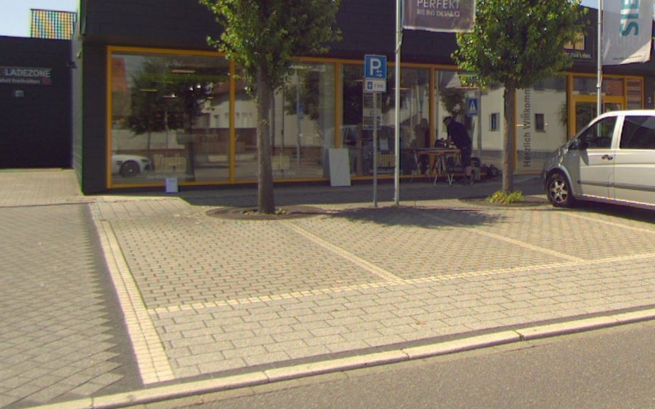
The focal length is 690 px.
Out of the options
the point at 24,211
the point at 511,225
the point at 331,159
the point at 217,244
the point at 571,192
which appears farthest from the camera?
the point at 331,159

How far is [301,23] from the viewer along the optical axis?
38.9ft

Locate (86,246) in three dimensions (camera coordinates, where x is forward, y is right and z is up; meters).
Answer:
(8.95, -2.77, -0.44)

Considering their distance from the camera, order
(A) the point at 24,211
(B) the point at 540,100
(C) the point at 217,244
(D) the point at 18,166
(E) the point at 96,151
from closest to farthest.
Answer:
(C) the point at 217,244, (A) the point at 24,211, (E) the point at 96,151, (D) the point at 18,166, (B) the point at 540,100

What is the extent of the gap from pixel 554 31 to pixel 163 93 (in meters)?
23.6

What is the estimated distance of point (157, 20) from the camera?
13759 millimetres

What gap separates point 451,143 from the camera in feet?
54.7

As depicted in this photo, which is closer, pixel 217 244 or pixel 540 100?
pixel 217 244

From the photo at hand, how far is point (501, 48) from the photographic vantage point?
13225 mm

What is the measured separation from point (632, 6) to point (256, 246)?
34.0 ft

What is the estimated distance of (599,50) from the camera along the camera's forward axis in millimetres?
14611

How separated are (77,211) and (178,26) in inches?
160

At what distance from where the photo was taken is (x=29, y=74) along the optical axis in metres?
23.4

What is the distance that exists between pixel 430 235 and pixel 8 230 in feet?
17.9

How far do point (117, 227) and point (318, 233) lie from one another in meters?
2.75

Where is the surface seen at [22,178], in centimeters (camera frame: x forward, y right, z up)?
(1689, -660, 64)

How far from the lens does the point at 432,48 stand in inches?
621

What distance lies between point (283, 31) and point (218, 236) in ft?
13.4

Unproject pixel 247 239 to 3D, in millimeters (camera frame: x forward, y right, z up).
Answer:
(9220, -962, -415)

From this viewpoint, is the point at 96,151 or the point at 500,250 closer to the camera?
the point at 500,250

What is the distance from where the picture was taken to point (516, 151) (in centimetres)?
1896

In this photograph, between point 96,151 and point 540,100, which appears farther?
point 540,100

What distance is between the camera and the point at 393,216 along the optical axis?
11.1 m
